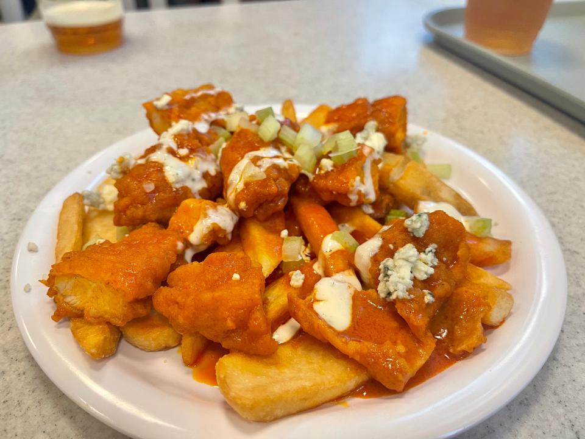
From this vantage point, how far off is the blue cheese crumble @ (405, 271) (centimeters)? From the lens, the blue cheese crumble @ (405, 271) is about 25.0 centimeters away.
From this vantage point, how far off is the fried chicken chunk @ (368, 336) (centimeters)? From the lens, the fried chicken chunk @ (368, 336) is about 24.5 centimeters away.
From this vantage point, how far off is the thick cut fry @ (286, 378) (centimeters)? From the lens, the thick cut fry @ (286, 378) is about 23.2 centimeters away.
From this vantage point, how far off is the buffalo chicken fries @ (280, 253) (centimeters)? From the lens, the buffalo chicken fries @ (280, 253) is about 28.5 centimeters away.
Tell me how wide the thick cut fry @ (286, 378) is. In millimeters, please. The width of the thick cut fry @ (286, 378) is 26 millimeters.
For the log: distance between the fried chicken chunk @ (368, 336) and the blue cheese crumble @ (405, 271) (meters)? The Euclidean distance from the fried chicken chunk @ (368, 336) to the blue cheese crumble @ (405, 271) measures 0.029 meters.
